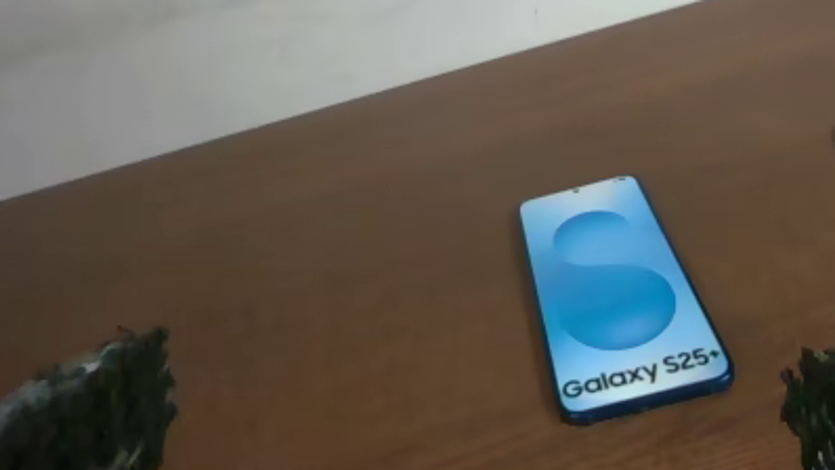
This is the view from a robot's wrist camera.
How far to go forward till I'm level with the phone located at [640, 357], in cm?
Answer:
15.5 centimeters
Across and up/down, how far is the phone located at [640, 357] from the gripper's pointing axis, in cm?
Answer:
Right by 6.5 centimeters; down by 14.6 centimeters
